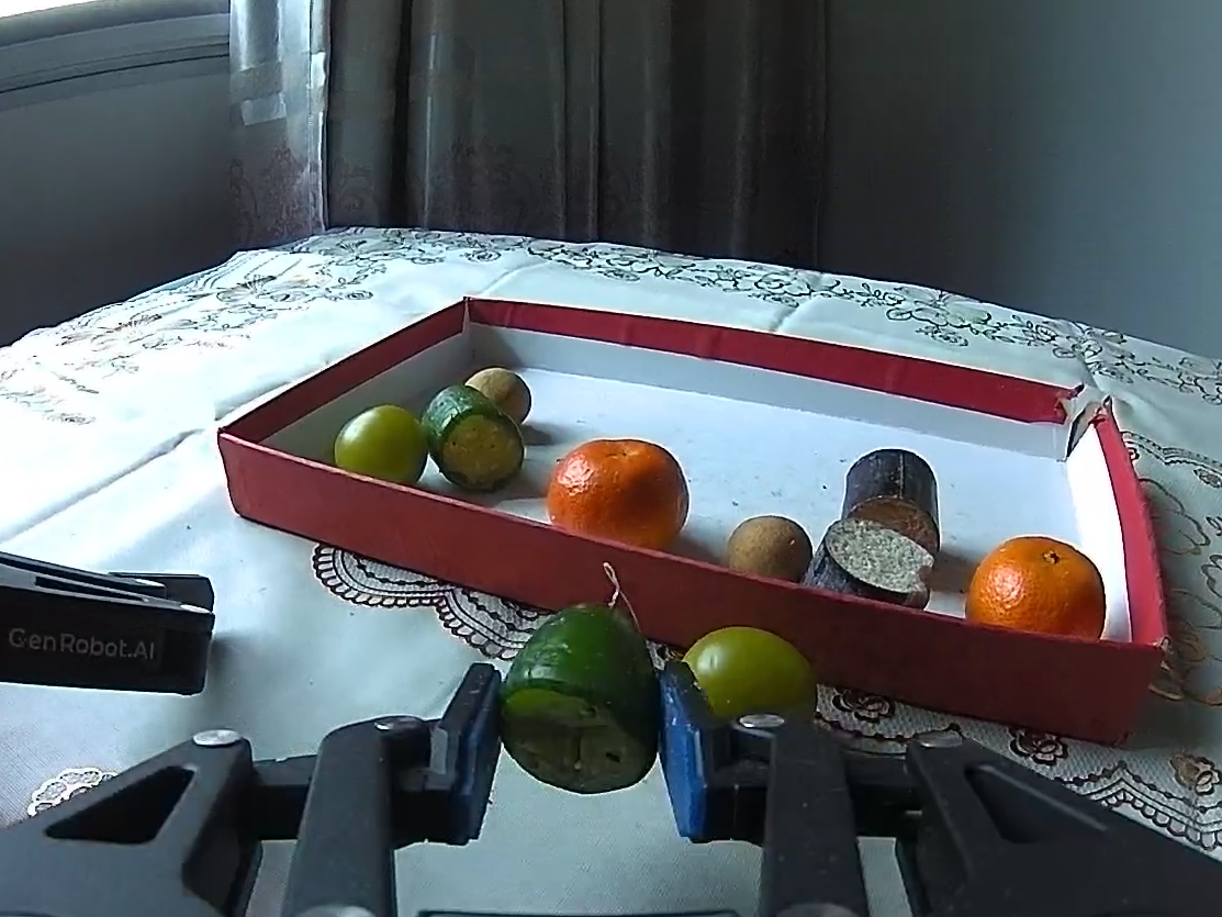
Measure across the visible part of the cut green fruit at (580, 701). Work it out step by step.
Physical span ≈ 3.1 cm
Opposite edges: (580, 605), (580, 792)
Span in the image = 792 − 605 = 187 px
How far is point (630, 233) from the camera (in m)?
1.050
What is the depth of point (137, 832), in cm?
7.2
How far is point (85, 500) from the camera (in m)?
0.303
